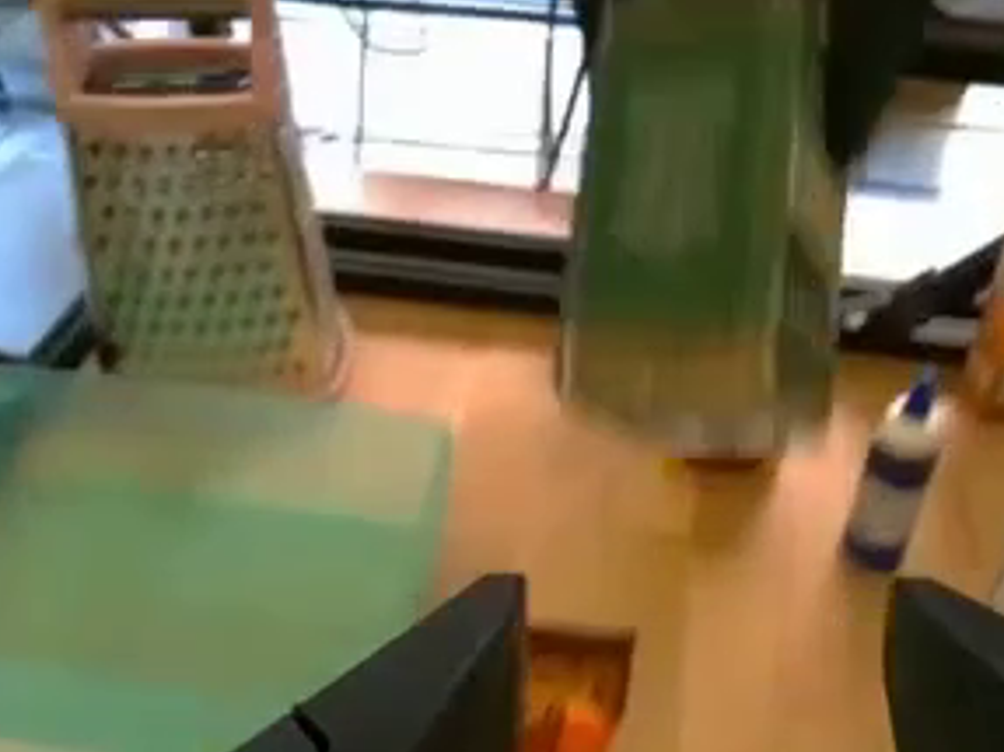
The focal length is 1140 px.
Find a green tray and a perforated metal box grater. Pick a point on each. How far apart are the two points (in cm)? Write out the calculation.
Green tray: pixel (148, 543), depth ≈ 58.7 cm
Perforated metal box grater: pixel (194, 204), depth ≈ 59.2 cm
Difference across the image ≈ 17.9 cm
Depth difference = 59.2 − 58.7 = 0.5 cm
Total distance = √(difference across the image² + depth difference²) = √(17.9² + 0.5²) = 17.9 cm
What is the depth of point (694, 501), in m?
0.639
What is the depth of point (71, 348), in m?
0.649
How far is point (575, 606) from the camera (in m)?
0.576
